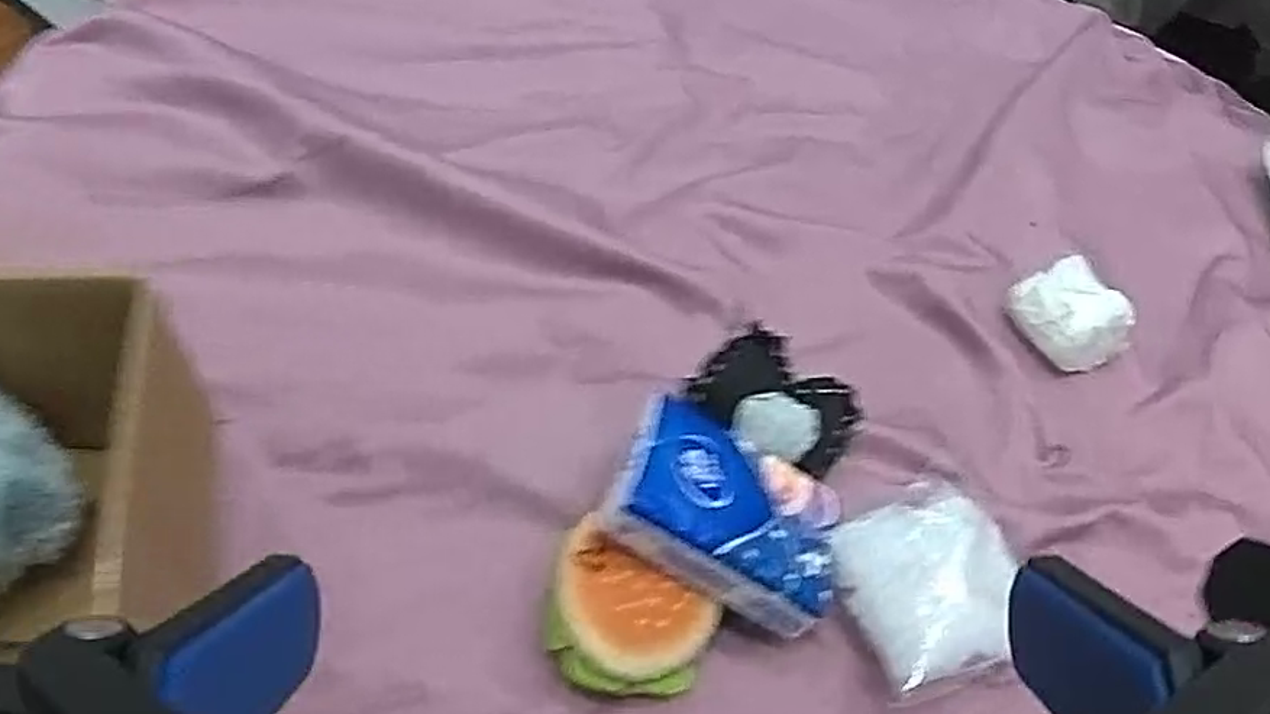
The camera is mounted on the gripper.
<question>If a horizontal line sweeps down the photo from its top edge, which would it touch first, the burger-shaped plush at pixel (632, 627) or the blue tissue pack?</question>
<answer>The blue tissue pack</answer>
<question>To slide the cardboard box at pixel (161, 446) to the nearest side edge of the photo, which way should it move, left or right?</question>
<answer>Left</answer>
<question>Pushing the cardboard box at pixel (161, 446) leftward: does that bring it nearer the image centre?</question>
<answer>No</answer>
